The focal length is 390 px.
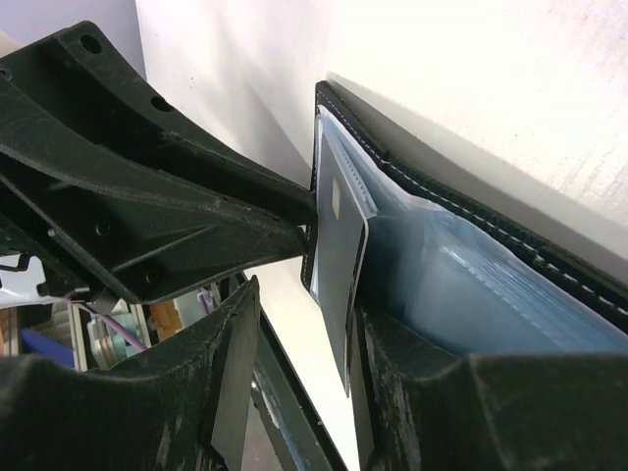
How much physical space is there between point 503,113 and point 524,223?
0.082ft

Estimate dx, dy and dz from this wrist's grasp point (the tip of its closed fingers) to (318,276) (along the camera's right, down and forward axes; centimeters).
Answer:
(0.7, -0.2, 2.6)

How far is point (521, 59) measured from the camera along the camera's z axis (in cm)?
7.8

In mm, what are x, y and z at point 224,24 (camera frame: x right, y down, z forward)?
(-54, -124, 221)

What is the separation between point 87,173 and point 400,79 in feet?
0.340

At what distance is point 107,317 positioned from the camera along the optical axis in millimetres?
376

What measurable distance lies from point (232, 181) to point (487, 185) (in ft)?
0.341

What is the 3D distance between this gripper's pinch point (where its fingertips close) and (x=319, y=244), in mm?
26

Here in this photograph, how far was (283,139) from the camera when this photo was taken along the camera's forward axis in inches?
7.42

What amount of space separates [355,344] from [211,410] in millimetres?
44

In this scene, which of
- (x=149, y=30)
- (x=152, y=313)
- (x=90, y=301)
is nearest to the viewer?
(x=90, y=301)

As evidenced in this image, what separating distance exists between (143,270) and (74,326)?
244.5 centimetres

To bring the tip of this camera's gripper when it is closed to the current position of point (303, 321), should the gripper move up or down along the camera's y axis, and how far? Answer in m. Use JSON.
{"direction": "down", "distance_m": 0.029}

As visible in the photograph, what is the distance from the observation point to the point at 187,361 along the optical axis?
74 mm

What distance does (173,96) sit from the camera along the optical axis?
1.317ft

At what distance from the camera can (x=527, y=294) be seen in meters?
0.076

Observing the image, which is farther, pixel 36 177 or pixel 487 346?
pixel 36 177

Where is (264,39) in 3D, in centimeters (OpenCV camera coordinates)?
(-2.5, -9.3, 18.0)

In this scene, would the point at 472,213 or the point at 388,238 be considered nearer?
the point at 472,213

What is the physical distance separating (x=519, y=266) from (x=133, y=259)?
5.43 inches

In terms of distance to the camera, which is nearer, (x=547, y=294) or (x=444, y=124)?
(x=547, y=294)

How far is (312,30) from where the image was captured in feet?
0.469

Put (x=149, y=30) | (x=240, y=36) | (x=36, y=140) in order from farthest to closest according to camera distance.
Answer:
(x=149, y=30), (x=240, y=36), (x=36, y=140)

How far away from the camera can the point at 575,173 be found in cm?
7.5

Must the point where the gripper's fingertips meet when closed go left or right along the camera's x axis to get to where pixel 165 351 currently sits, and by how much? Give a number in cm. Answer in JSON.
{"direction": "left", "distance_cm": 2.6}

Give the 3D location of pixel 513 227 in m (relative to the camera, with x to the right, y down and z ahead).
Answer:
(0.042, -0.002, 0.081)

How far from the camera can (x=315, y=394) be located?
235 mm
